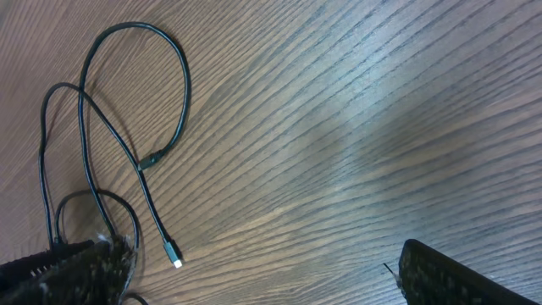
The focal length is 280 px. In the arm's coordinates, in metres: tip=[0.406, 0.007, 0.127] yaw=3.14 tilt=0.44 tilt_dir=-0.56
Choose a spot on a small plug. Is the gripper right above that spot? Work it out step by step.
Small plug: pixel (170, 246)
Going straight down, the gripper lands at: (332, 163)
Offset right in the image ≈ -0.170 m
Offset up in the image ≈ -0.110 m
Image right, in the arm's axes = (cos(yaw), sin(yaw)) = (cos(3.14), sin(3.14)) = (-1.000, 0.002)
Image up, in the arm's axes = (-sin(yaw), cos(yaw)) = (-0.002, -1.000)
Move = offset right × image right + offset up × image up = -0.170 × (-1.000, 0.002) + (-0.110) × (-0.002, -1.000) = (0.170, 0.110) m
Target = tip + move = (0.406, 0.007) + (0.170, 0.110) = (0.576, 0.117) m
Length of the move = √(0.170² + 0.110²) = 0.202 m
Lined up (within 0.02 m)? 0.202 ≥ 0.02, so no
